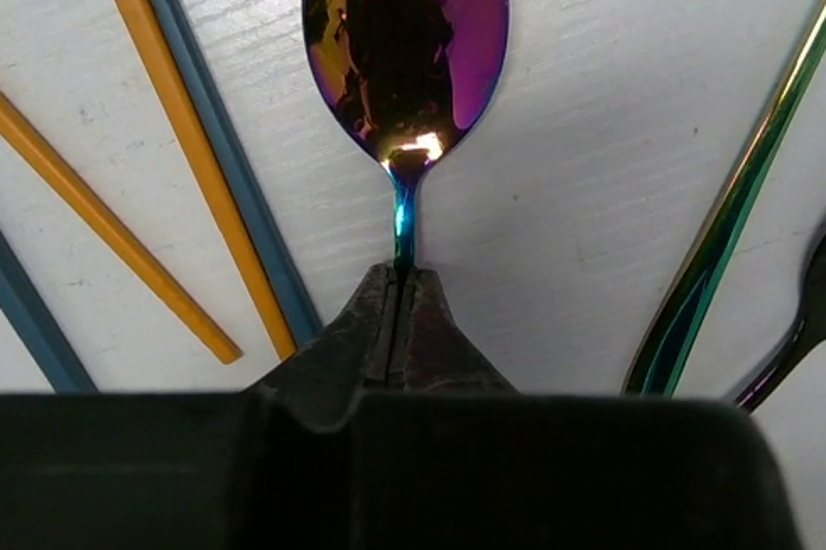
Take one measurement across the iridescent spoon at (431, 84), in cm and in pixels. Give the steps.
Actual size ~ 3.5 cm
Edges: (318, 84), (494, 84)
Apparent size = 494 - 318 = 176 px
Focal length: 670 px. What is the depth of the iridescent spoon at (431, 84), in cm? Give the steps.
Depth = focal length * actual size / apparent size = 670 * 3.5 / 176 = 13.3 cm
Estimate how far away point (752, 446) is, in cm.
3.3
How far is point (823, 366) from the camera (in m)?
0.154
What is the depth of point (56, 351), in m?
0.155
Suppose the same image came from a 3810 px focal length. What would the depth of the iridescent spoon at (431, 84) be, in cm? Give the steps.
Depth = focal length * actual size / apparent size = 3810 * 3.5 / 176 = 75.8 cm
